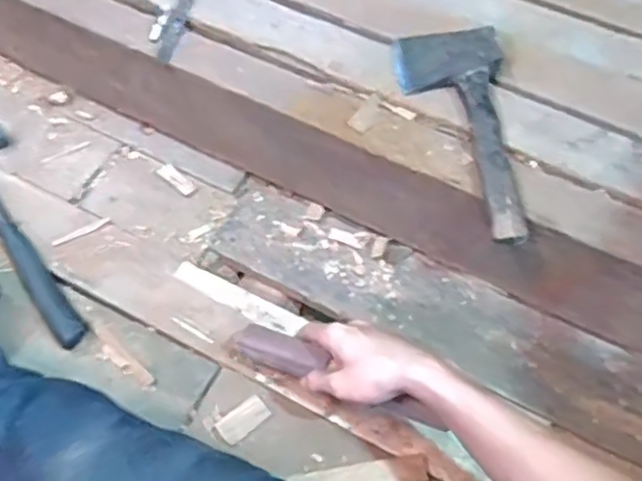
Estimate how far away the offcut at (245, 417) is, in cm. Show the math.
Endpoints: (219, 437), (265, 403)
Actual size ≈ 5.7 cm
Apparent size = √((265 − 219)² + (437 − 403)²) = 57 px
Focal length ≈ 650 px
Depth = focal length × actual size / apparent size = 650 × 5.7 / 57 = 65.0 cm
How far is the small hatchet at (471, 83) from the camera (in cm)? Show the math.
Endpoints: (466, 29), (498, 241)
Actual size ≈ 22.0 cm
Apparent size = √((498 − 466)² + (241 − 29)²) = 214 px
Depth = focal length × actual size / apparent size = 650 × 22.0 / 214 = 66.8 cm
